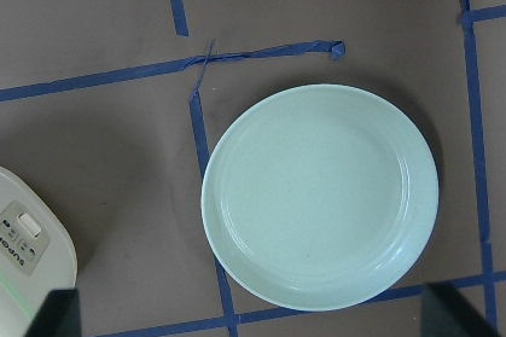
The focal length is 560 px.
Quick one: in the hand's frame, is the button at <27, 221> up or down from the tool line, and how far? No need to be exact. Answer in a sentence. Shift 6 cm down.
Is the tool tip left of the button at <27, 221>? no
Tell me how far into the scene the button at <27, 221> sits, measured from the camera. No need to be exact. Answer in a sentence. I'd estimate 41 cm.
